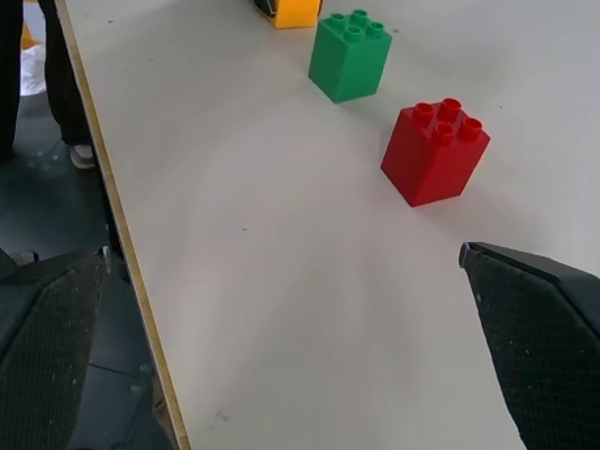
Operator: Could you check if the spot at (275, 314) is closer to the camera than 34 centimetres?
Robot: Yes.
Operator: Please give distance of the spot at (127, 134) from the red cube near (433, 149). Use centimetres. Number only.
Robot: 14.8
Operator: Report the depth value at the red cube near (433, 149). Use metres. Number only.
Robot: 0.229
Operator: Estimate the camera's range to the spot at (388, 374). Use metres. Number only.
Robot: 0.189
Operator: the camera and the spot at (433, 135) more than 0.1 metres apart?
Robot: Yes.
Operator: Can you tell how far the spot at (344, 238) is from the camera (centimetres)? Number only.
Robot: 23.1
